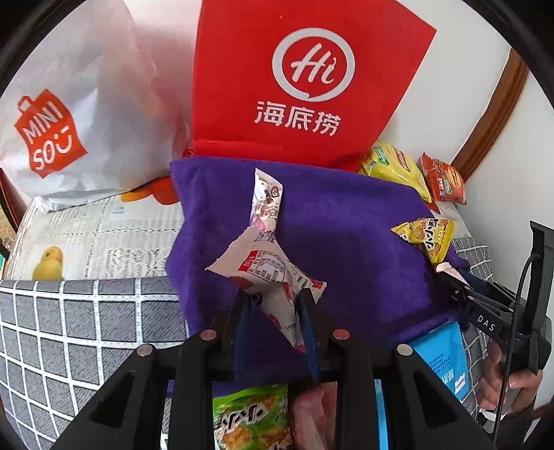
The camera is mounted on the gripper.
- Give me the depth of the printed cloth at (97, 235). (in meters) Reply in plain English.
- From the viewpoint of this photo, the printed cloth at (97, 235) is 0.168 metres away.
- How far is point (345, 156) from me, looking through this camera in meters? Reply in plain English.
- Point (345, 156) lies at roughly 0.249 metres from the camera.
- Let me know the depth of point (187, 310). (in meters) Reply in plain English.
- The distance from the camera to point (187, 310) is 0.128 metres.
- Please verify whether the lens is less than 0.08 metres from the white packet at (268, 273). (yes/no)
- No.
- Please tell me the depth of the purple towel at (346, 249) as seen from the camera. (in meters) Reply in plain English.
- By my estimate, the purple towel at (346, 249) is 0.226 metres from the camera.
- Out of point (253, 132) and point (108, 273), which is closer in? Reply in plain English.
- Of point (253, 132) and point (108, 273), nearest the camera position is point (108, 273).
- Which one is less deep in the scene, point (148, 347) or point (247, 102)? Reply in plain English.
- Out of point (148, 347) and point (247, 102), closest to the camera is point (148, 347).
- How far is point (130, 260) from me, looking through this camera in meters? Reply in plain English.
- From the lens, point (130, 260) is about 0.165 metres away.
